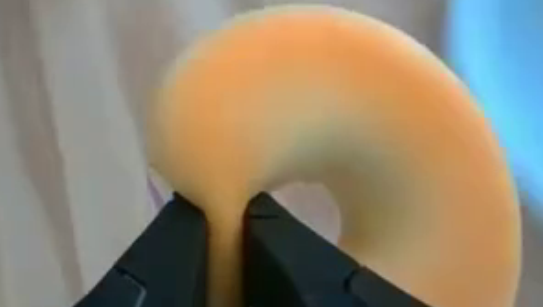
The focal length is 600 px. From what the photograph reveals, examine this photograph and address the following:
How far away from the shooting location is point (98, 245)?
25.7 cm

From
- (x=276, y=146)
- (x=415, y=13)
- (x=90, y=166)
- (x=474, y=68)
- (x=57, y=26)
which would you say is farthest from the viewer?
(x=57, y=26)

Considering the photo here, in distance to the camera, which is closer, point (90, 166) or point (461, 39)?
point (461, 39)

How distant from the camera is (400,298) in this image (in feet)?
0.232

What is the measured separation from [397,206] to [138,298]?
61 millimetres

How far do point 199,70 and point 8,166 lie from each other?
22.1 centimetres

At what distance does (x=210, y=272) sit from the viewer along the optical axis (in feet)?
0.304

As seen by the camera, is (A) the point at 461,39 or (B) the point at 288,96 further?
(A) the point at 461,39

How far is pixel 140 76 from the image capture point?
27.8 centimetres

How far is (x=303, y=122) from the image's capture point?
0.104 m

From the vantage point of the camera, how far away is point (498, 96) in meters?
0.224

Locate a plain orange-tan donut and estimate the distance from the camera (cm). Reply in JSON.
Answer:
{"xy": [342, 164], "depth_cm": 11.2}

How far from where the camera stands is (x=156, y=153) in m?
0.100

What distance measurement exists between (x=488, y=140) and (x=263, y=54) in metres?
0.044

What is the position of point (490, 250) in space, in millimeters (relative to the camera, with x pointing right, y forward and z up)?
(38, 115, -17)

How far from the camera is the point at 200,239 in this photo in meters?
0.083

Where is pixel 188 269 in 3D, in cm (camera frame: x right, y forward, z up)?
(-1.0, 7.4, -1.4)
